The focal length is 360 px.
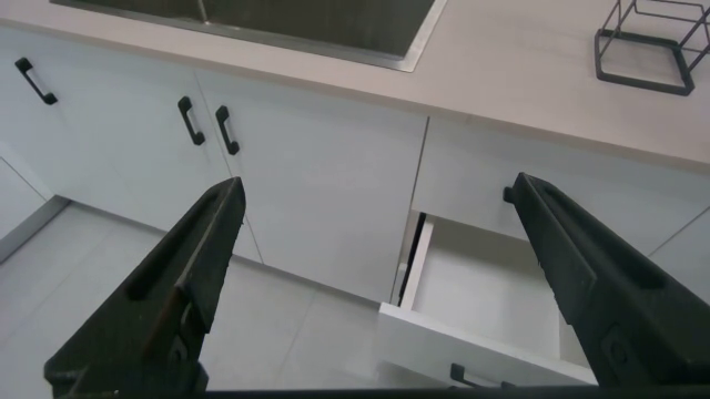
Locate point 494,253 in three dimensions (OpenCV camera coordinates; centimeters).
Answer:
(32.7, 12.0, 82.2)

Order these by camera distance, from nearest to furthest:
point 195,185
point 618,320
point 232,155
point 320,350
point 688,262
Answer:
point 618,320
point 688,262
point 232,155
point 195,185
point 320,350

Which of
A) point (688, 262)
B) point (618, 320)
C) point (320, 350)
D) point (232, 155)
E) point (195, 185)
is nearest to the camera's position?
point (618, 320)

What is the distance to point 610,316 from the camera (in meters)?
0.082

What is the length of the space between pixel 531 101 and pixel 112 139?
2.812 ft

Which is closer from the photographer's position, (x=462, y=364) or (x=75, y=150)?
(x=462, y=364)

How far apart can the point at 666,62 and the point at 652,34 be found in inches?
3.19

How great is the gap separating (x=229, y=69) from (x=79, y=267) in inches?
39.71

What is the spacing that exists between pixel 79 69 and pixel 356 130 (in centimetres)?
55.0

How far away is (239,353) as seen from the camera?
1030 millimetres

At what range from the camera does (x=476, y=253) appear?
821 mm

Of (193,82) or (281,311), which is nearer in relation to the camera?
(193,82)

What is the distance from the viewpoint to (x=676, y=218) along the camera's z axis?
19.85 inches

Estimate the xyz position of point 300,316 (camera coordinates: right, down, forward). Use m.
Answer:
(-0.145, 0.347, 1.093)

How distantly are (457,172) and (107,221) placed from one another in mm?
1231

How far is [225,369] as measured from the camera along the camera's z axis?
100.4 cm

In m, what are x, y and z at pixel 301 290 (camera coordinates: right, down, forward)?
(-0.147, 0.282, 1.138)

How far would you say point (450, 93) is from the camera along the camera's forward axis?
1.657ft

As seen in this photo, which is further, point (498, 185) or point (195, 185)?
point (195, 185)

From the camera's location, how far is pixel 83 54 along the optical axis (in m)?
0.661

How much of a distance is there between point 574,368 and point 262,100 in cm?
60.8

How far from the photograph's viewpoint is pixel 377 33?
0.617 metres

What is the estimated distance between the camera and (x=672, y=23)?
64.2 centimetres
